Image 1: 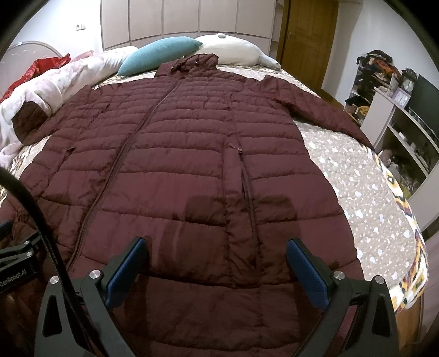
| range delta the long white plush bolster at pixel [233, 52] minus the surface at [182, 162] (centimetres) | 45 |
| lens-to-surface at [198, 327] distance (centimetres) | 8 |
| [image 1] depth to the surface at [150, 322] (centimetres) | 8 |
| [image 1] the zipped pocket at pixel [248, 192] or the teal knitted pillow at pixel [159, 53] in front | zipped pocket |
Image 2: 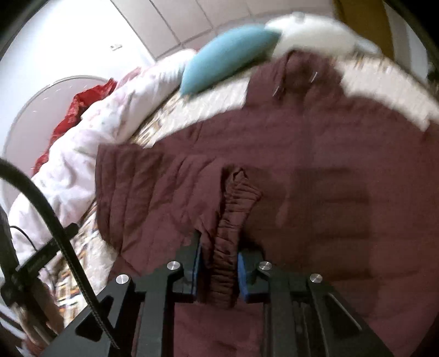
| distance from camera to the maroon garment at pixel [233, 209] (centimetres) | 12 |
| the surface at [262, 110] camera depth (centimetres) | 26 |
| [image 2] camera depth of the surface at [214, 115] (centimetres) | 32 |
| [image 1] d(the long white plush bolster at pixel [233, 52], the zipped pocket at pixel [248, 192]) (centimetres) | 84 |
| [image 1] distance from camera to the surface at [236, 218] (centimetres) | 14 |
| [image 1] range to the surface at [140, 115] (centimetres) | 26 |
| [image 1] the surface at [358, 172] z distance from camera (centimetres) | 22 |
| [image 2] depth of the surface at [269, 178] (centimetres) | 19 |
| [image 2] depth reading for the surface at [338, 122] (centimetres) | 18 |
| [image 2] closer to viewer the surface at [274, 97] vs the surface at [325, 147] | surface at [325, 147] |
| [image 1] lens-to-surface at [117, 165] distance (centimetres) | 18 |
